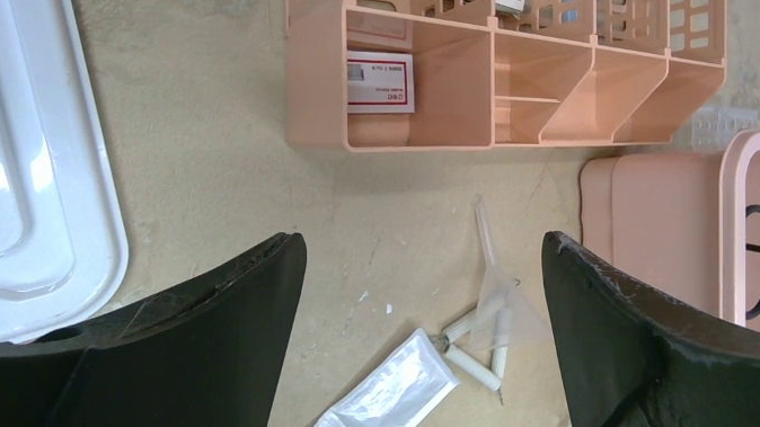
Give me the range from the camera to the white lid. Use cm. A rough figure will do. Digits only.
Answer:
21
Tell me the sideways distance I'd have to cover to line up with the white lid. Use cm. A rough figure will do.
Answer:
left by 17
